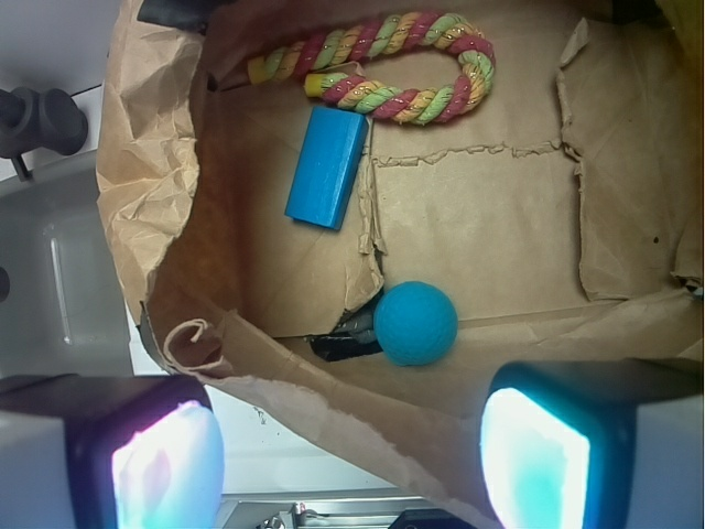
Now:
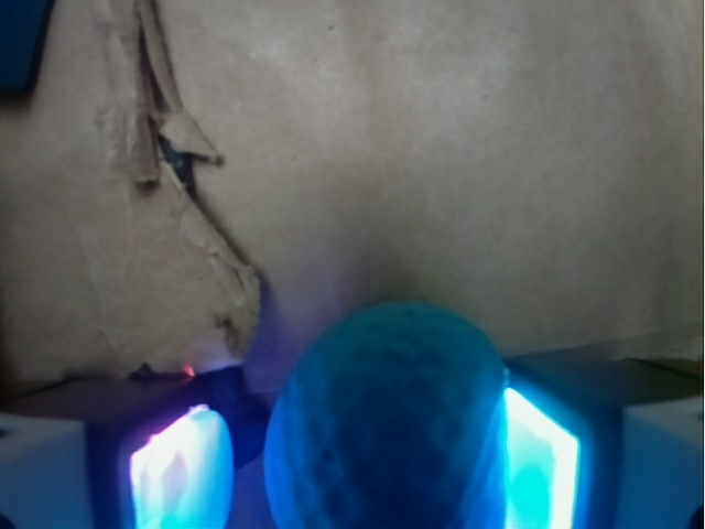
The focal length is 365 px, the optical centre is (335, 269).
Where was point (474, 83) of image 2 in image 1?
[465, 231]
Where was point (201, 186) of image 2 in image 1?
[382, 260]
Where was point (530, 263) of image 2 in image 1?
[484, 284]
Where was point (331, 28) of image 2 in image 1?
[424, 216]
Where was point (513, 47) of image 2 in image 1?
[477, 220]
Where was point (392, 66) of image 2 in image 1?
[441, 227]
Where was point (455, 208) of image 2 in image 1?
[459, 267]
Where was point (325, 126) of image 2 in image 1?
[421, 243]
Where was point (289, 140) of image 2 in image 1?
[411, 246]
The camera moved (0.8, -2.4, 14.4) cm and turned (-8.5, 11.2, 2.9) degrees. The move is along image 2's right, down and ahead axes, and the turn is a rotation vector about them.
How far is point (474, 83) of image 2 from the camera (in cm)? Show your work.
Match in image 1: (465, 231)
Lens distortion: small
With the camera's turn undone = (465, 231) rotated by (8.5, -11.2, -2.9) degrees = (388, 173)
Parallax in y = 173 - 83 = 90 px
Pixels from centre = 173 - 269 = -96 px
Depth = (focal length × move down - pixels from centre × move ahead) / parallax = (365 × (-2.4) - (-96) × 14.4) / 90 = (-876 - (-1382.4)) / 90 = 506.4 / 90 = 5.6 cm
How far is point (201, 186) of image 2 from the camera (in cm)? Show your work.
Match in image 1: (382, 260)
Lens distortion: small
With the camera's turn undone = (382, 260) rotated by (8.5, -11.2, -2.9) degrees = (309, 205)
Parallax in x = 309 - 201 = 108 px
Pixels from centre = 309 - 335 = -26 px
Depth = (focal length × move right - pixels from centre × move ahead) / parallax = (365 × 0.8 - (-26) × 14.4) / 108 = (292 - (-374.4)) / 108 = 666.4 / 108 = 6.2 cm
